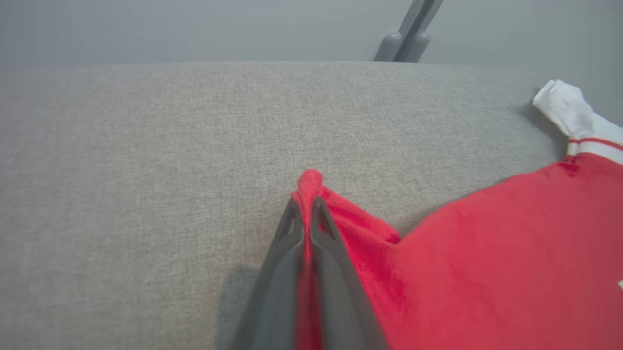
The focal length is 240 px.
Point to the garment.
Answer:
[312,183]

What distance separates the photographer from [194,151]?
0.424ft

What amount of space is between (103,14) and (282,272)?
45.4 cm

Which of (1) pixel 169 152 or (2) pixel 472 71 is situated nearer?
(1) pixel 169 152

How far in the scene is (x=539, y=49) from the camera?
23.72 inches

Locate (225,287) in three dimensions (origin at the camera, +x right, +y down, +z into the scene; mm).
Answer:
(-37, 44, 101)

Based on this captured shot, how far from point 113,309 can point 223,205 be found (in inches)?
2.33

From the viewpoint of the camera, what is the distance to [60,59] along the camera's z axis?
0.336m

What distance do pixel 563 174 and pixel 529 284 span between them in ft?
0.352

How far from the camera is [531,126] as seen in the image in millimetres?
207

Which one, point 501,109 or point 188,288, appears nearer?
point 188,288

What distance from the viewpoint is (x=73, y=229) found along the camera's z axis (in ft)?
0.328

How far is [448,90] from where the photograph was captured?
208 mm

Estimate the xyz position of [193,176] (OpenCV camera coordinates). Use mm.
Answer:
(-61, -5, 122)

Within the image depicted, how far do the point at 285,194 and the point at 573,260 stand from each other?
0.173 metres

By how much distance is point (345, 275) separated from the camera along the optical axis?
6.6cm

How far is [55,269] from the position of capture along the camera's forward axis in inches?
3.61

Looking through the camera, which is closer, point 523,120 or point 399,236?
point 399,236
